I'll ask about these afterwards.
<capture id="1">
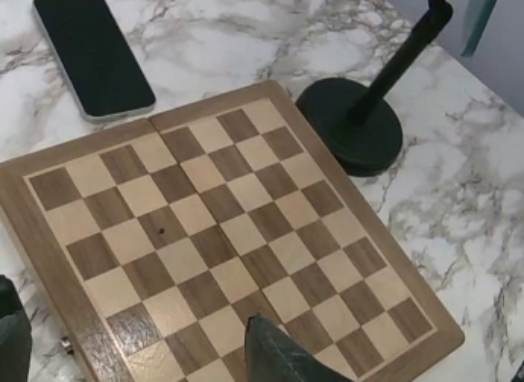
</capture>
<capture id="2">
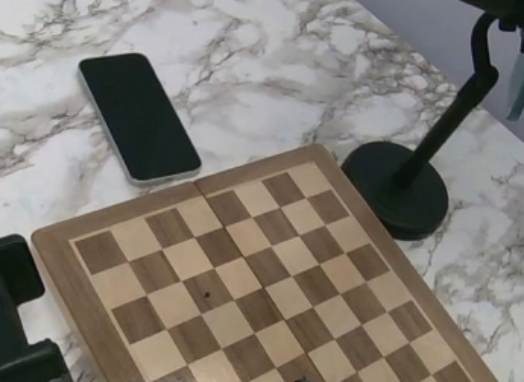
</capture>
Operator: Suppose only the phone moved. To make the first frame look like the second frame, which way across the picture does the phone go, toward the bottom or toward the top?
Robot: Toward the bottom.
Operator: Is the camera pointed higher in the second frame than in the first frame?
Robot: Yes.
